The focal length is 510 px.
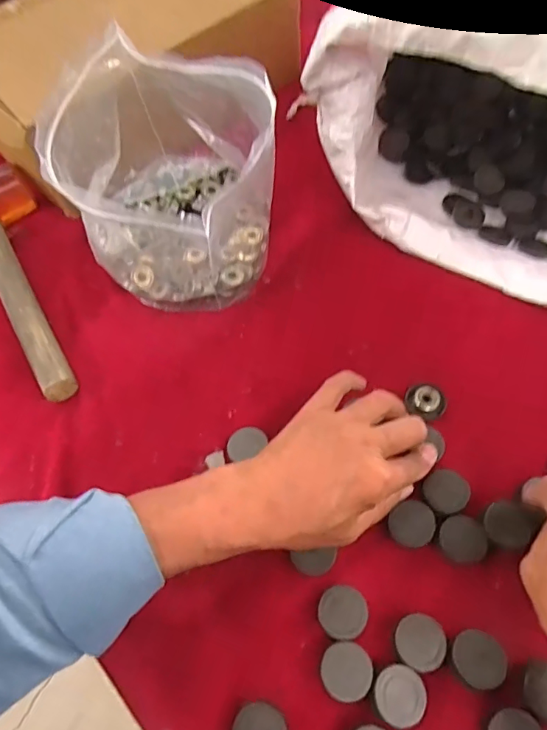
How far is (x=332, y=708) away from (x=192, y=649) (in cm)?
9.8

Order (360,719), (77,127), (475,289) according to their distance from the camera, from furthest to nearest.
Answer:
(475,289) > (77,127) > (360,719)

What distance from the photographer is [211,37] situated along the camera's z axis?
51.4cm

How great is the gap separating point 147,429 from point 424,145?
1.398ft

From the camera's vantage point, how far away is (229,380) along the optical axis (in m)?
0.45

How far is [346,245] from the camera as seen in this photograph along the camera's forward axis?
0.51 m

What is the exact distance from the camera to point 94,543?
29.1 cm

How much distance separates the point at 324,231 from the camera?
523mm

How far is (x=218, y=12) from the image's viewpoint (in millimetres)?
541

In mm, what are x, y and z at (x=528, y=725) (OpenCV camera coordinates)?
(154, 217, 304)

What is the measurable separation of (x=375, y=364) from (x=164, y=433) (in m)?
0.20

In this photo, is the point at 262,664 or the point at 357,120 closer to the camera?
the point at 262,664

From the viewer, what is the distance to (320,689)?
32.3 centimetres

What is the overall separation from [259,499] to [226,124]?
1.070 ft

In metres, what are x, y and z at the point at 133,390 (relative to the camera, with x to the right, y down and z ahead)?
(-0.122, 0.022, 0.438)

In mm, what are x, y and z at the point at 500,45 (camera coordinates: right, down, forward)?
(176, -247, 391)

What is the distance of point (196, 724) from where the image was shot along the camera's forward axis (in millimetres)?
322

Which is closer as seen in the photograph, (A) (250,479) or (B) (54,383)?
(A) (250,479)

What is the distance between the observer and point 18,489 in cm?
40.7

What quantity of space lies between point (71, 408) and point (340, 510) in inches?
10.01

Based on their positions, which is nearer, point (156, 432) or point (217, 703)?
point (217, 703)

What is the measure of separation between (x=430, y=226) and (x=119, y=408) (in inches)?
13.44

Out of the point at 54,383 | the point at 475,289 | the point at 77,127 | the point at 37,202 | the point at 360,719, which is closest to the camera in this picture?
the point at 360,719
